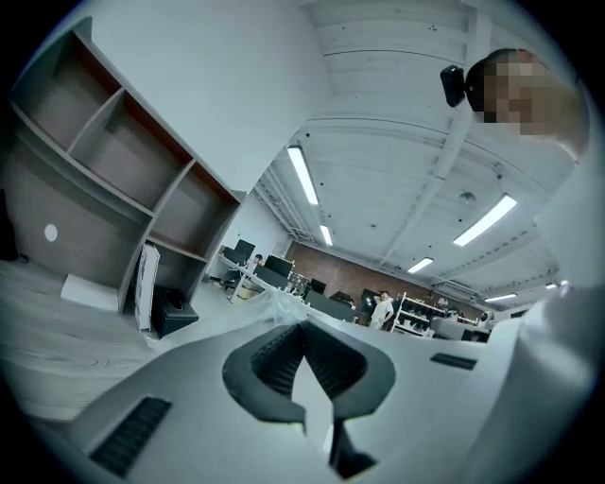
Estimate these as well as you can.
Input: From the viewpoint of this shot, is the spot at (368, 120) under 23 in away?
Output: No
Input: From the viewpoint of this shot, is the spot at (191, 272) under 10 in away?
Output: No
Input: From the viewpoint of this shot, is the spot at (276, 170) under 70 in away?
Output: No
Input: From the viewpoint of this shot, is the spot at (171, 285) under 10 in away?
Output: No
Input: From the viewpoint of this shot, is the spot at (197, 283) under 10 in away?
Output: No
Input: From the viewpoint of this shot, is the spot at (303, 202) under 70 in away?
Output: No
